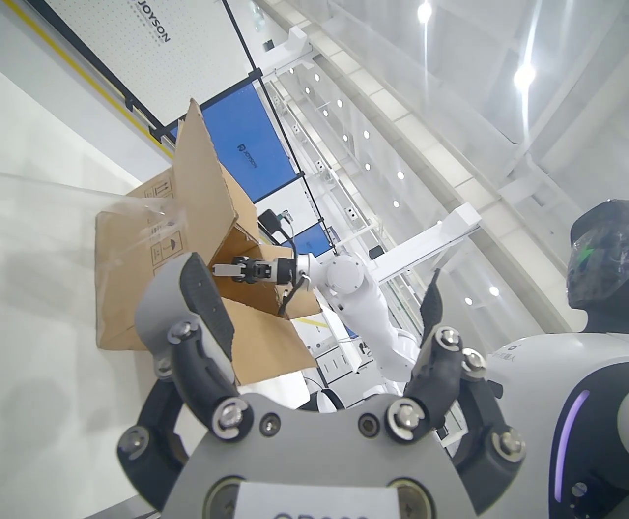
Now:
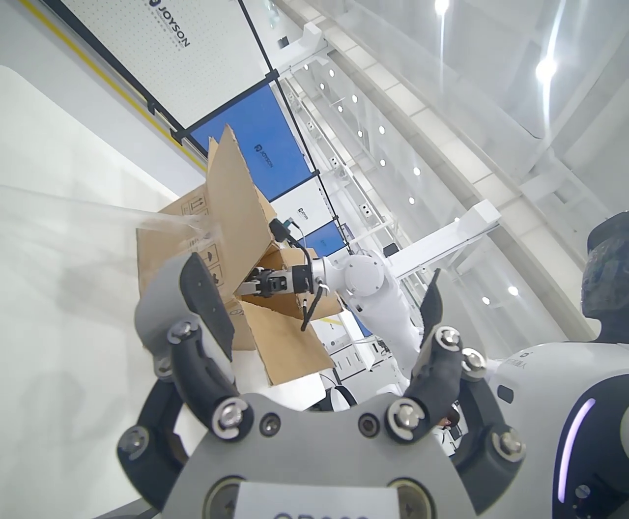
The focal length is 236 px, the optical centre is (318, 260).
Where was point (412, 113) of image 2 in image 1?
[395, 119]
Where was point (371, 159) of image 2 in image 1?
[356, 164]
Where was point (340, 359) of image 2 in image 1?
[326, 362]
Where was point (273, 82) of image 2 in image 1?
[257, 83]
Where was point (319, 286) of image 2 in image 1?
[302, 276]
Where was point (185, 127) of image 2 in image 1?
[164, 124]
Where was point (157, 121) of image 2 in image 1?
[135, 118]
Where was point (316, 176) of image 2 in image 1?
[301, 177]
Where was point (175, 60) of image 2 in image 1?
[155, 56]
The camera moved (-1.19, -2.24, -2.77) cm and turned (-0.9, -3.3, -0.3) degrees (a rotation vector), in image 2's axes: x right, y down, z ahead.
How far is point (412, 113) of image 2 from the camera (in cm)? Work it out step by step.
In image 1: (395, 119)
Lens distortion: small
With the camera's turn undone = (395, 119) rotated by (0.9, 3.3, 0.3) degrees = (412, 111)
Disparity in y = 111 - 113 = -2 px, too small to triangulate
Depth by eye ~ 530.8 cm
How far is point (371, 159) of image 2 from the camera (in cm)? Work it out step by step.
In image 1: (356, 164)
Lens distortion: small
With the camera's turn undone = (356, 164) rotated by (0.9, 3.3, 0.3) degrees = (371, 159)
Disparity in x = 371 - 371 = 0 px, too small to triangulate
Depth by eye ~ 737.2 cm
